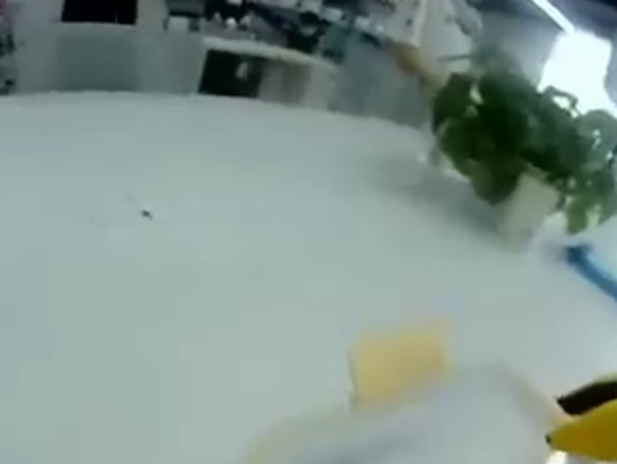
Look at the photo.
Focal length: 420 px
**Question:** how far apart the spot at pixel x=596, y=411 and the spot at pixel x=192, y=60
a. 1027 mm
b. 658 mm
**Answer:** a

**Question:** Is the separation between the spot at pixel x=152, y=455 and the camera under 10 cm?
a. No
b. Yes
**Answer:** a

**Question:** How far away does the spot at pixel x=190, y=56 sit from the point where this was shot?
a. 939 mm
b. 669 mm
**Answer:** a

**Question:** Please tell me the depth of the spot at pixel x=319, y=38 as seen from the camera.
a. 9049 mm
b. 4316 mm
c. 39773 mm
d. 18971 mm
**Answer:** b

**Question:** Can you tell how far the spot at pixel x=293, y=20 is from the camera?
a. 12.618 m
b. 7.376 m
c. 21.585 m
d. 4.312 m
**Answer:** d

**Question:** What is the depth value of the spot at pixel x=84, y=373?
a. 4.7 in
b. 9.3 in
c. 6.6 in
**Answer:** b

